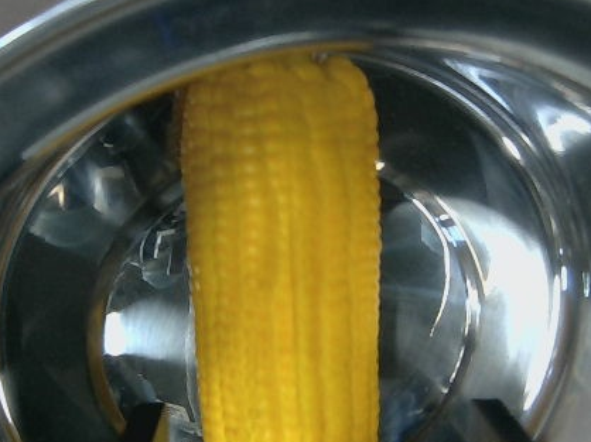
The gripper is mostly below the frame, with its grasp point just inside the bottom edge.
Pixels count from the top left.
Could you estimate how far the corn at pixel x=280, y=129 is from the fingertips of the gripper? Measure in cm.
about 7.4 cm
